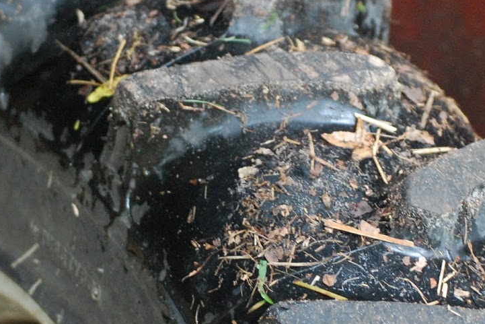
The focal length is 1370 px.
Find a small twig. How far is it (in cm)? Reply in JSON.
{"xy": [366, 234], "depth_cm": 71.0}
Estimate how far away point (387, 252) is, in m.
0.704
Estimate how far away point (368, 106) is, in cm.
77.6
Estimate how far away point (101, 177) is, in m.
0.763
